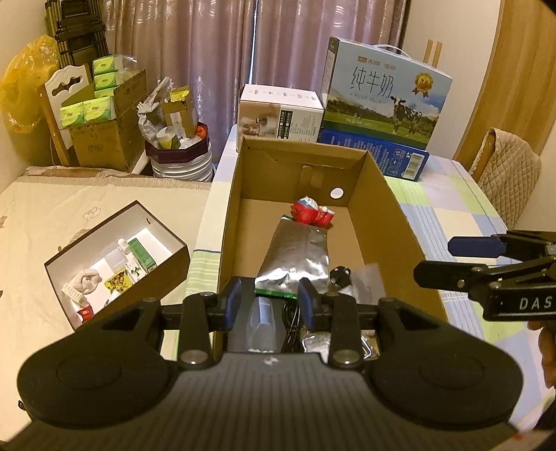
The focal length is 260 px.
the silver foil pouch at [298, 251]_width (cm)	7.8
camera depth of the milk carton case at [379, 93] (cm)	46.5
